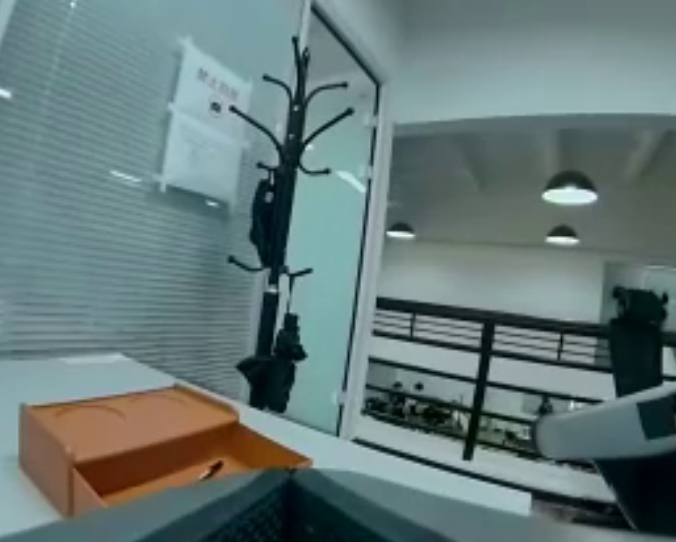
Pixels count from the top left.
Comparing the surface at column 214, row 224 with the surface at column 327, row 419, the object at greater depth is the surface at column 327, row 419.
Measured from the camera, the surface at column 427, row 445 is 242 centimetres away.
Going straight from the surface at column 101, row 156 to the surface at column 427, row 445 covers 239 centimetres.
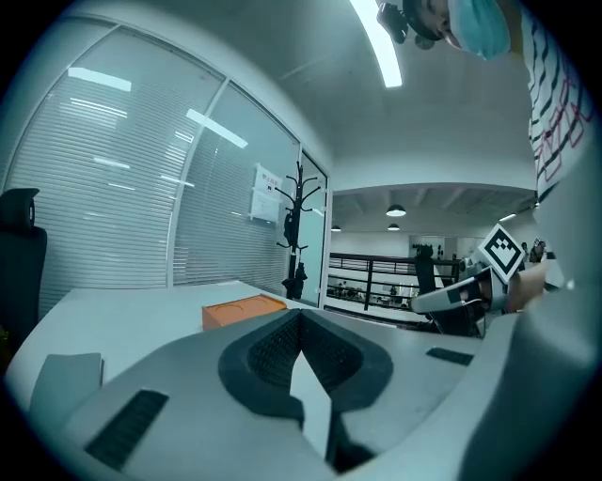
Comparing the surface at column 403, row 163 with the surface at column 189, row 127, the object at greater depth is the surface at column 403, row 163.
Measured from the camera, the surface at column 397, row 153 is 200 centimetres away.
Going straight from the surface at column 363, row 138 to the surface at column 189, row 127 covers 298 centimetres.
